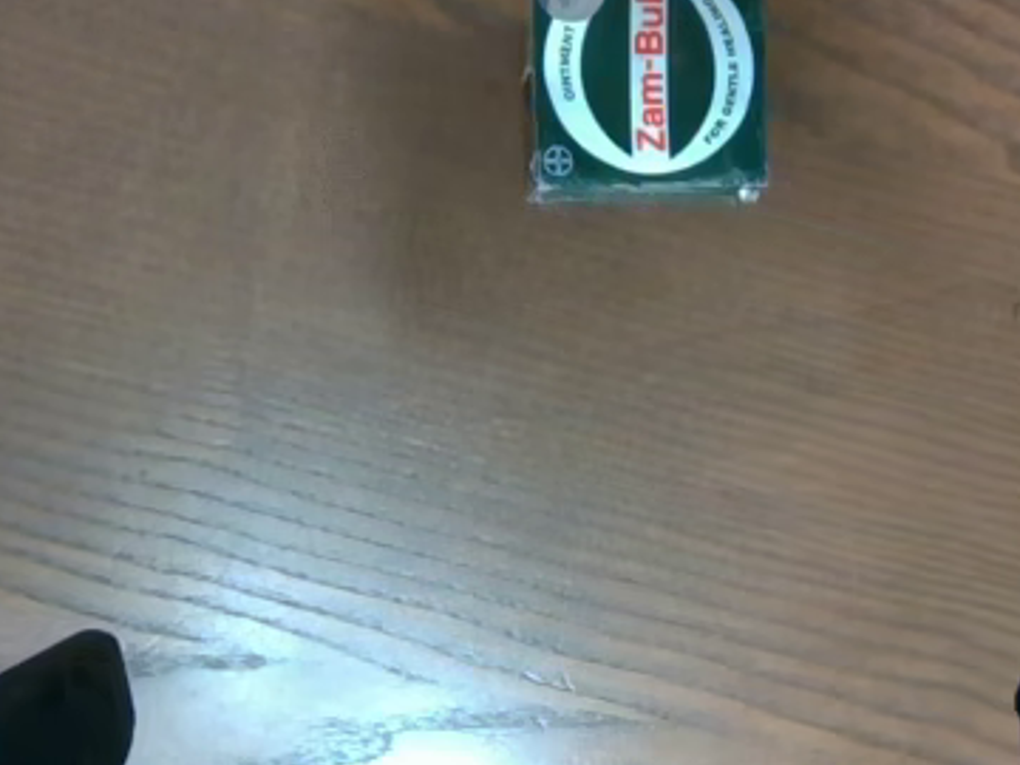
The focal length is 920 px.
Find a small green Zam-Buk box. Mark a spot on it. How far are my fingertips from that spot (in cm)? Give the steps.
Where the fingertips would meet: at (563, 688), depth ≈ 9.5 cm
Small green Zam-Buk box: at (650, 18), depth ≈ 23.9 cm
Forward = object depth − fingertip depth = 23.9 − 9.5 = 14.4 cm
Right of the fingertips ≈ 2.1 cm
Down from the fingertips ≈ -12.3 cm
Distance = √(forward² + right² + down²) = √(14.4² + 2.1² + (-12.3)²) = 19.1 cm
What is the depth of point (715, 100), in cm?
24.3
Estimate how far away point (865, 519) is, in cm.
27.9
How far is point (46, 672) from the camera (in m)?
0.08
